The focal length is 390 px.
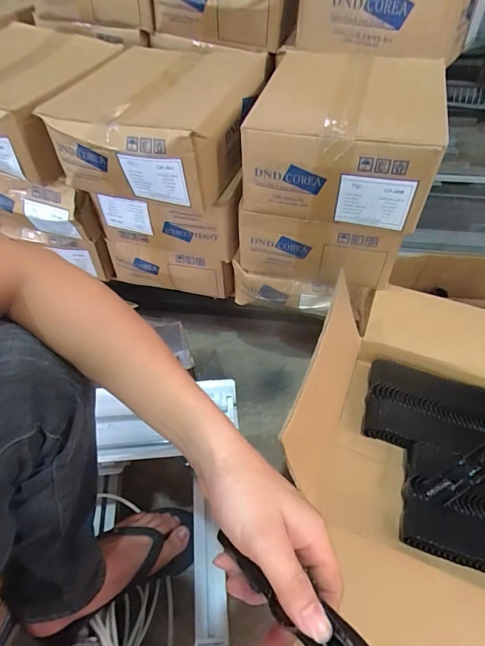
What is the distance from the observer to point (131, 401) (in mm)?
312

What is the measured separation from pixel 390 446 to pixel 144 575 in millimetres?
407

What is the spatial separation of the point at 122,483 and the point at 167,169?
0.558 meters

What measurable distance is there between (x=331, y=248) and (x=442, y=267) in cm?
30.6

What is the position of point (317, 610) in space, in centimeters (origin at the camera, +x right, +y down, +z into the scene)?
(4.4, 17.1, 23.1)

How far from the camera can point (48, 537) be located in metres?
0.411

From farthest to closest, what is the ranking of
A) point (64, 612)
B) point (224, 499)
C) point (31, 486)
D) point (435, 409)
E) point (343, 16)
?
point (343, 16) > point (435, 409) > point (64, 612) > point (31, 486) > point (224, 499)

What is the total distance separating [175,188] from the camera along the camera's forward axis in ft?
1.970

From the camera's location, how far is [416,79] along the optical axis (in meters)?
0.637

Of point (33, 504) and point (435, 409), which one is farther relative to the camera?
point (435, 409)

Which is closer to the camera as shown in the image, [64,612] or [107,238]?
[64,612]

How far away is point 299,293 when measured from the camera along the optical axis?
759 millimetres

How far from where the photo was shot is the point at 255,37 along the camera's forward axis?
81.2cm

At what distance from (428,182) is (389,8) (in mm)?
416

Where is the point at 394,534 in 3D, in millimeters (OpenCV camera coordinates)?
(193, 269, 496)

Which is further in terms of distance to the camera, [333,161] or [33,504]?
[333,161]

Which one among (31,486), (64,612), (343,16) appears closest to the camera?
(31,486)

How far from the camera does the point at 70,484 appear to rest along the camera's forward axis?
381 millimetres

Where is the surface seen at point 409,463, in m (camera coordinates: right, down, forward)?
(0.225, 0.189, 0.524)

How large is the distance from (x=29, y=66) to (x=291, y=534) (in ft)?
3.630

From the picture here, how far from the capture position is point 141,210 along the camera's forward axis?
0.712 metres

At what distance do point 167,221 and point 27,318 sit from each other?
44.1 centimetres

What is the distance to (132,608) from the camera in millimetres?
577
